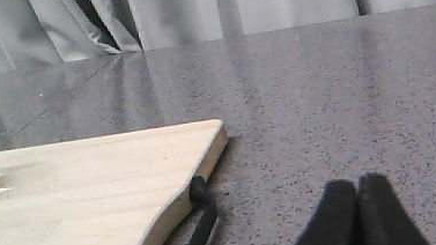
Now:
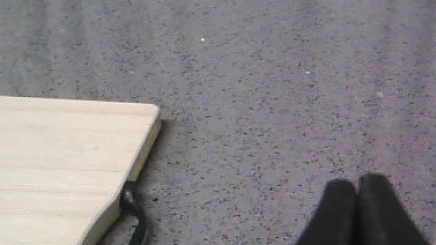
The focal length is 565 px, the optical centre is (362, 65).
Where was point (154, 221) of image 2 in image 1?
[226, 210]
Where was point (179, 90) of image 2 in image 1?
[244, 114]
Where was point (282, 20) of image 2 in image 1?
[337, 49]
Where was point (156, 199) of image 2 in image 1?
[227, 193]
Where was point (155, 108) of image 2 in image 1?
[219, 121]
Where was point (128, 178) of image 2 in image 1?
[197, 173]
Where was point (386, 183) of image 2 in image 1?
on the gripper
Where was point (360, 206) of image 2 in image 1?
on the gripper
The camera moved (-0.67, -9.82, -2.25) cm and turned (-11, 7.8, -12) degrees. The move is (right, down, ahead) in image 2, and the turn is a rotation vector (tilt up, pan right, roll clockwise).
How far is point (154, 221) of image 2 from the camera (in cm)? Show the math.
Same point in image 1: (226, 210)
Lens distortion: small
Corrected for the turn = (226, 210) rotated by (11, -7.8, 12) degrees = (130, 63)
Disparity in y = 63 - 221 = -158 px
Pixels from centre = 63 - 65 = -2 px
Depth = (focal length × move down - pixels from centre × move ahead) / disparity = (565 × (-9.82) - (-2) × (-2.25)) / (-158) = (-5548.3 - 4.5) / (-158) = -5552.8 / (-158) = 35.1 cm
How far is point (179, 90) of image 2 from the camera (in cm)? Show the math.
Same point in image 1: (244, 114)
Lens distortion: small
Corrected for the turn = (244, 114) rotated by (11, -7.8, 12) degrees = (164, -30)
Disparity in y = -30 - 90 = -120 px
Pixels from centre = -30 - 65 = -95 px
Depth = (focal length × move down - pixels from centre × move ahead) / disparity = (565 × (-9.82) - (-95) × (-2.25)) / (-120) = (-5548.3 - 213.75) / (-120) = -5762.05 / (-120) = 48.0 cm
